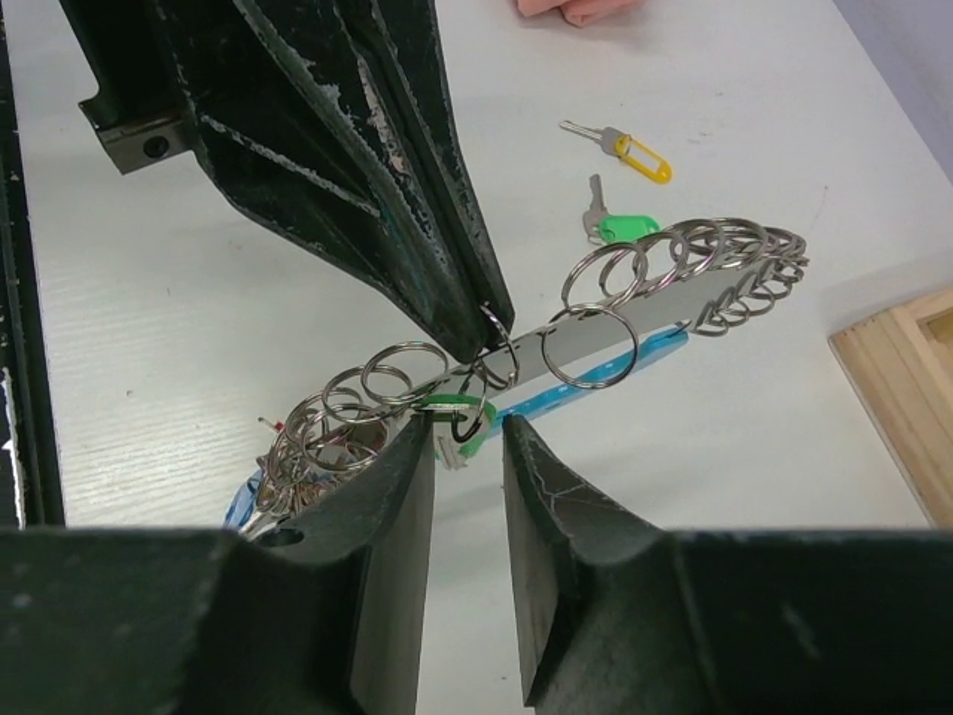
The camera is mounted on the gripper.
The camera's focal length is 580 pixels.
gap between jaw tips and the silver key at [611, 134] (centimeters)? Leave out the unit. 34.7
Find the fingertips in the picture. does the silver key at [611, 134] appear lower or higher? higher
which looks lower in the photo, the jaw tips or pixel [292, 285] the jaw tips
